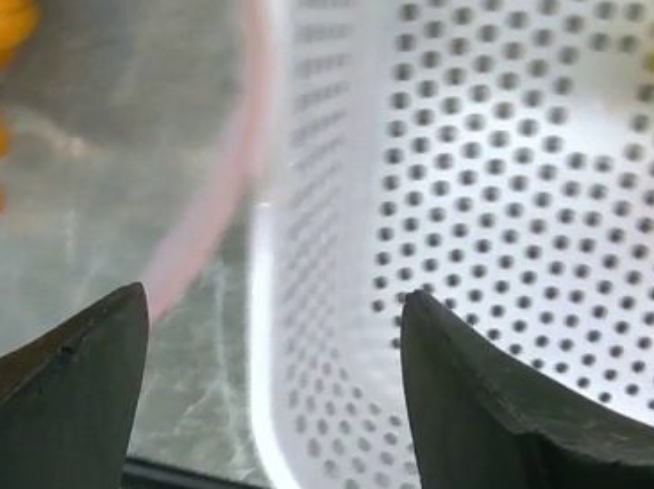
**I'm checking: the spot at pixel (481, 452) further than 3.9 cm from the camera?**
yes

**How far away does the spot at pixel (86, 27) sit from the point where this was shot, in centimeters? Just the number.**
31.0

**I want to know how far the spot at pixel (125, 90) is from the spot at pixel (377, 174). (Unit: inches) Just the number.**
4.8

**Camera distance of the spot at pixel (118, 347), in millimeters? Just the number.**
129

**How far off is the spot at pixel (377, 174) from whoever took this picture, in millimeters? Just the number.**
308

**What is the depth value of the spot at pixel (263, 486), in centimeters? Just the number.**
38.5

